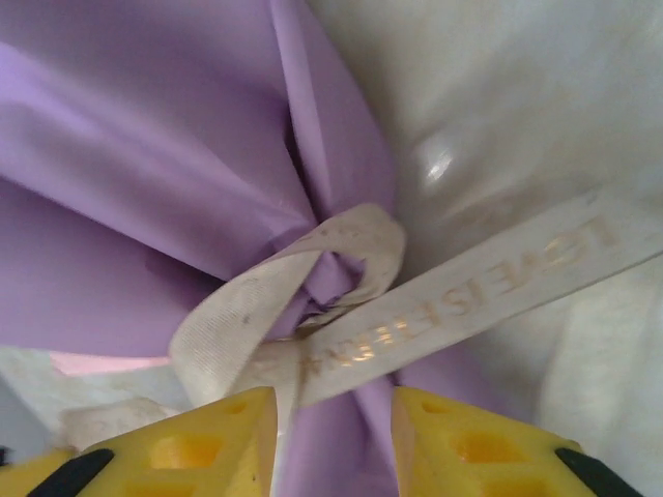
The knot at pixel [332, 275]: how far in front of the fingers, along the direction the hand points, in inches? 2.1
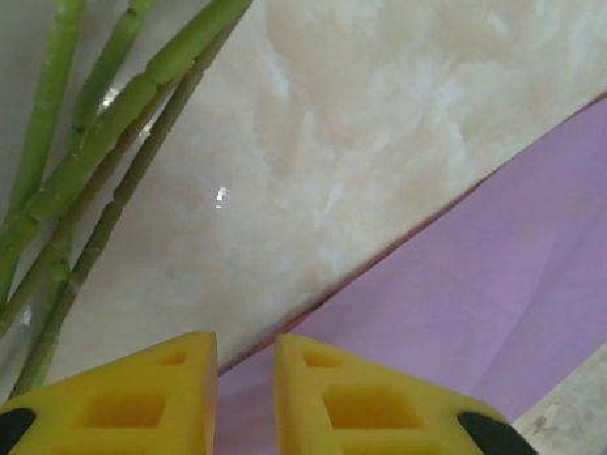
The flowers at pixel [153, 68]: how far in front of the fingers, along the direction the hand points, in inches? 1.1
